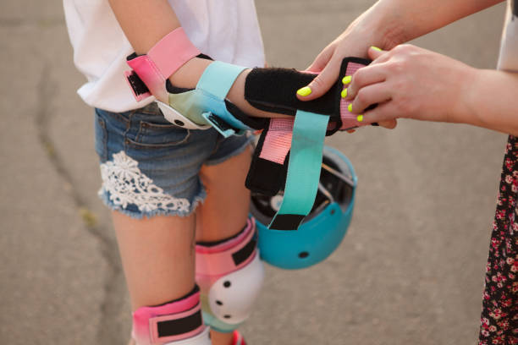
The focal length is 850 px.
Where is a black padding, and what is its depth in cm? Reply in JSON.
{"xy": [286, 88], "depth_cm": 112.5}
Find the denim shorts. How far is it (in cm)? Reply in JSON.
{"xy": [156, 161], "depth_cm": 132.9}
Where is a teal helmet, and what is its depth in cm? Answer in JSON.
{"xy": [315, 223], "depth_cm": 156.7}
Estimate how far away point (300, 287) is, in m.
1.996
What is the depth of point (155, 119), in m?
1.304
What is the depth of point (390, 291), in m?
1.958
